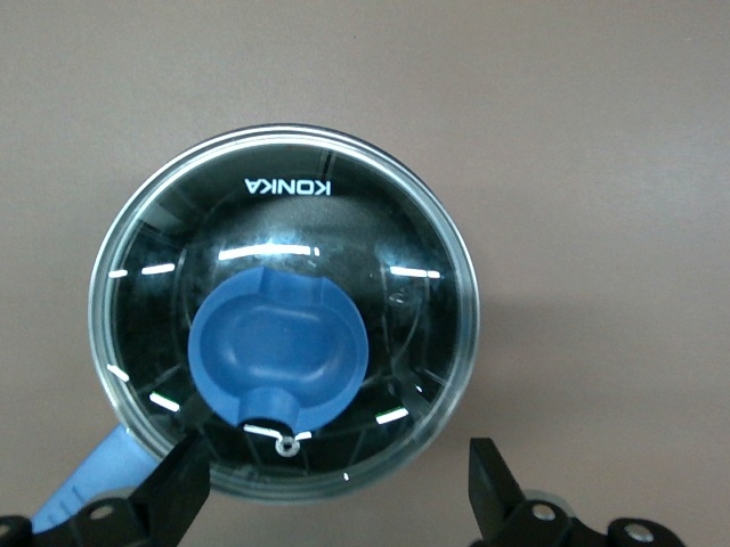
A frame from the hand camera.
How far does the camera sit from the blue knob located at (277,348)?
~16 centimeters.
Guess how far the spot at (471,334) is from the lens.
~21 centimeters.
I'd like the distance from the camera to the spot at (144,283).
~20 centimeters.
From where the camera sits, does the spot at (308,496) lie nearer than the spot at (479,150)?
Yes.
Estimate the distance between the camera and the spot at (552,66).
~29 centimeters.
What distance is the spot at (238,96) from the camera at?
~27 centimeters.
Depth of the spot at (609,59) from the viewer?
~29 centimeters.
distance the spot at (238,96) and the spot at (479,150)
~16 centimeters.
